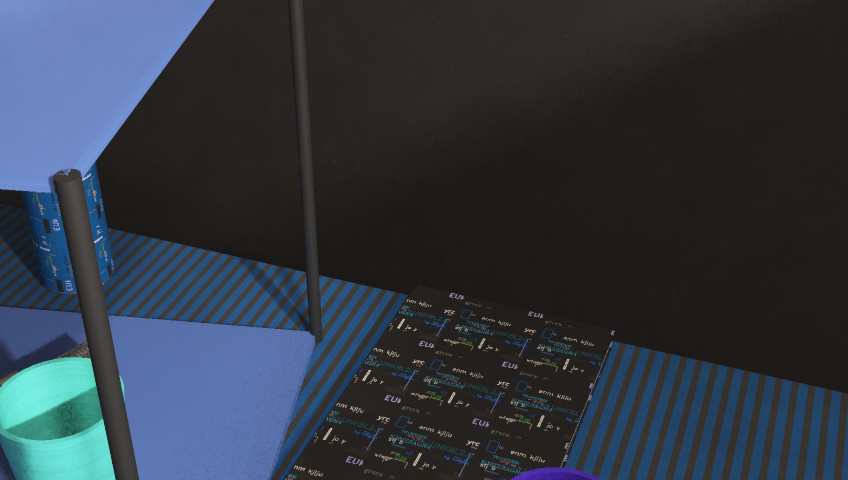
the depth at the point at x=609, y=306?
115.9 cm.
How far does the camera sit from the point at x=51, y=408?
60.9 cm.
How far apart, point to point, are the point at x=24, y=111 and the point at x=51, y=408?
26.2 cm.
